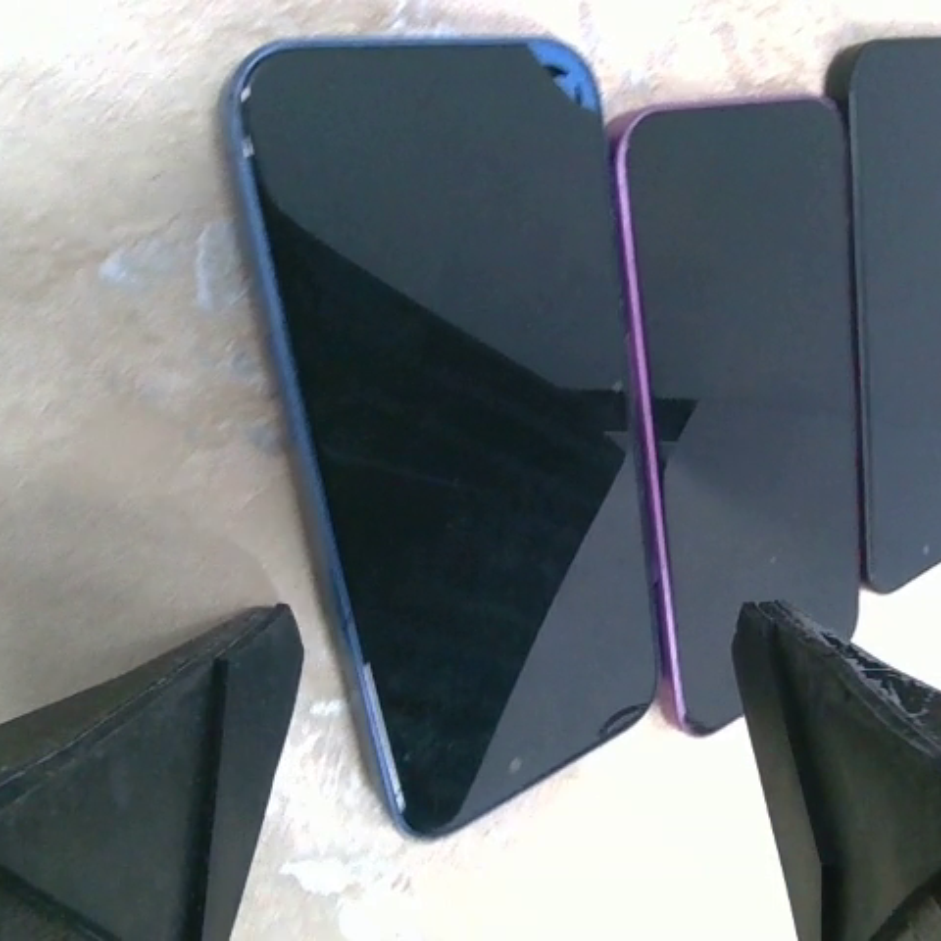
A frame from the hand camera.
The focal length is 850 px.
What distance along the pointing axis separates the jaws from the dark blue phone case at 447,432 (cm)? The dark blue phone case at 447,432 lies ahead of the gripper tips, along the gripper axis, by 2.8 centimeters.
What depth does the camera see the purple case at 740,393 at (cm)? The distance between the camera and the purple case at 740,393 comes out to 19.6 centimeters.
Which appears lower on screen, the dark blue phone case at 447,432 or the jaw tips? The jaw tips are lower in the shot.
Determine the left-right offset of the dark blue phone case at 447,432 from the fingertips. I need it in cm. For the fingers to line up with the dark blue phone case at 447,432, the hand should shift 1.4 centimeters to the left.
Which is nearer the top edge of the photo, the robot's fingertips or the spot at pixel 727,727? The robot's fingertips are nearer the top of the photo than the spot at pixel 727,727.
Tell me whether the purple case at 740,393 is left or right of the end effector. Horizontally, the purple case at 740,393 is offset from the gripper to the right.
